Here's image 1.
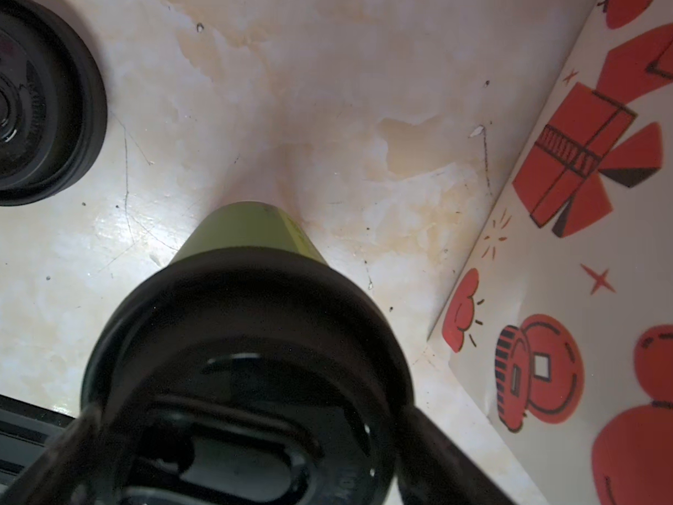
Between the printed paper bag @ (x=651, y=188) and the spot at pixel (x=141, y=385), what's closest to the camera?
spot at pixel (x=141, y=385)

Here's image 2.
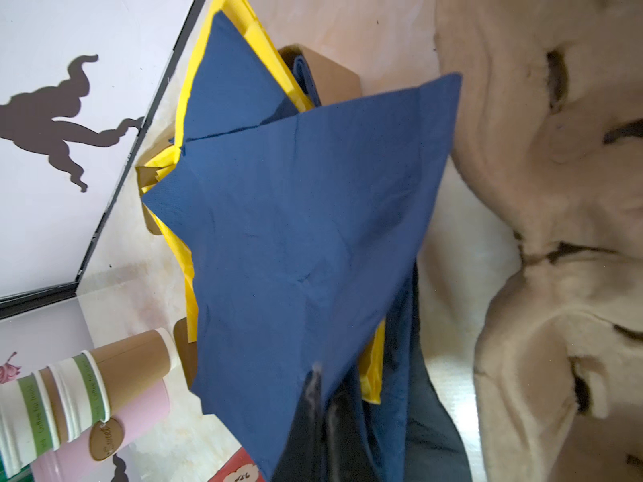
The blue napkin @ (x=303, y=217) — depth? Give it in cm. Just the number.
12.9

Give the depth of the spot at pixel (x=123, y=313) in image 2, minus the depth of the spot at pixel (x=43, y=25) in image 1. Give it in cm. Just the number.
39.0

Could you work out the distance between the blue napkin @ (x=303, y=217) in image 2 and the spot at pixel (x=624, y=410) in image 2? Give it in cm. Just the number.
14.1

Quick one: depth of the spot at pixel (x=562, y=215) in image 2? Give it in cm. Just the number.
7.7

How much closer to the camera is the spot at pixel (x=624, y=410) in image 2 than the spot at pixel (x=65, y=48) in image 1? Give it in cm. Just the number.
3.0

